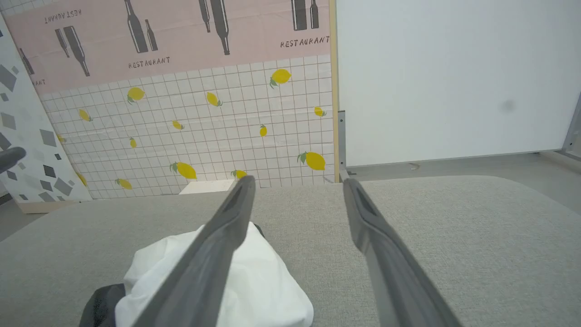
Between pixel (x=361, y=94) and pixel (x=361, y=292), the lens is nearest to pixel (x=361, y=292).
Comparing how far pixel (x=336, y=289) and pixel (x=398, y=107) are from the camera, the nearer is pixel (x=336, y=289).
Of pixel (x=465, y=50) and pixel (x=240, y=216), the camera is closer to pixel (x=240, y=216).
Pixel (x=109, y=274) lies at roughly 29.0 centimetres from the camera.
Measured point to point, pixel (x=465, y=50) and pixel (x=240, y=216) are 122.7 centimetres apart.
